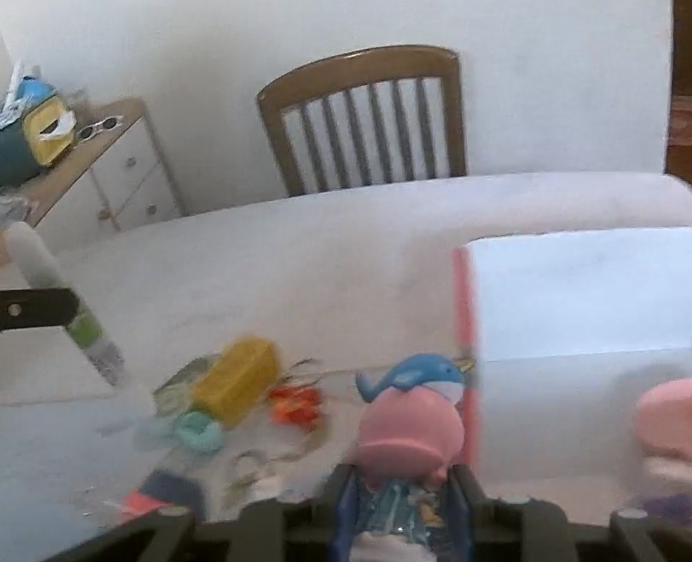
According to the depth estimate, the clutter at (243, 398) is 41.0 cm from the camera.
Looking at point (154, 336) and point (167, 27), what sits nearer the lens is point (154, 336).
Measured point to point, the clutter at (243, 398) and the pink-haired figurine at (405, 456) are 30.2 cm apart.
